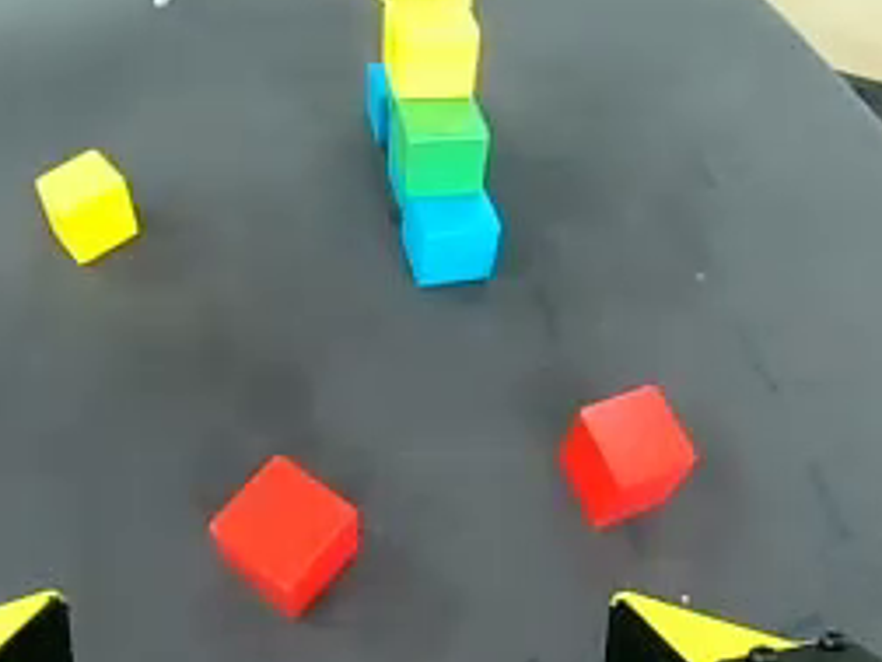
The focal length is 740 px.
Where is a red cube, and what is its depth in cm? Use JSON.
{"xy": [285, 530], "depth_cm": 19.8}
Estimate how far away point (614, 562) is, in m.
0.223
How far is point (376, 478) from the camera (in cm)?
24.1
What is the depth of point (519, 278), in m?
0.294
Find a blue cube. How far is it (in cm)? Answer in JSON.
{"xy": [449, 229], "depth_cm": 27.1}
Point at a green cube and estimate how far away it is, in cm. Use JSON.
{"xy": [439, 134], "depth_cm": 25.6}
